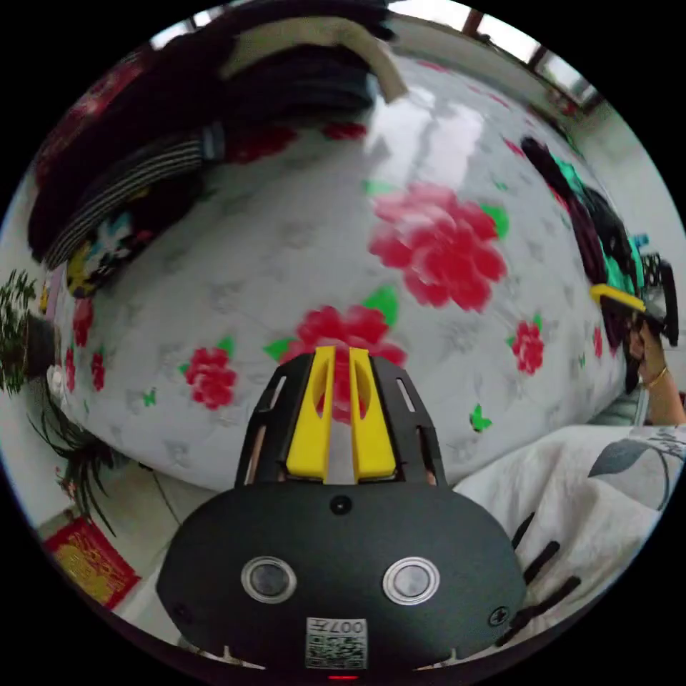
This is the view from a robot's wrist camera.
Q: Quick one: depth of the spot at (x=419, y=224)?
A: 23.0cm
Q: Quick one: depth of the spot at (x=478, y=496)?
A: 21.1cm
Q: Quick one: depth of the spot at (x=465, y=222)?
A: 23.1cm
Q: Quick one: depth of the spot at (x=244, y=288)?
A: 22.8cm
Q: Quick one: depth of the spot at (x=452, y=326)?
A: 22.9cm
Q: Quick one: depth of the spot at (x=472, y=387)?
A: 22.7cm
